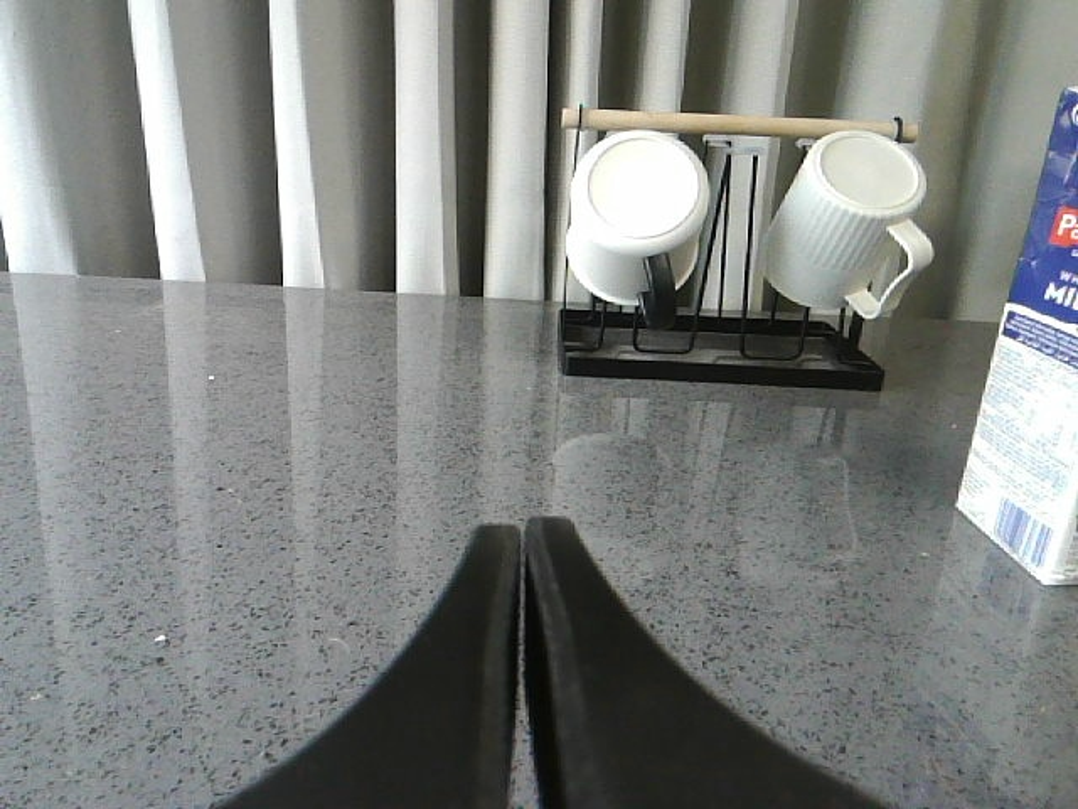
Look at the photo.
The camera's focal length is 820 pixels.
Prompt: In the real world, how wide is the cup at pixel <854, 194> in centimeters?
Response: Something like 10 cm.

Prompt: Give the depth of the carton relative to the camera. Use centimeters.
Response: It's roughly 37 cm from the lens.

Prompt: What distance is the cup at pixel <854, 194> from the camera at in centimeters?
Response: It's about 51 cm away.

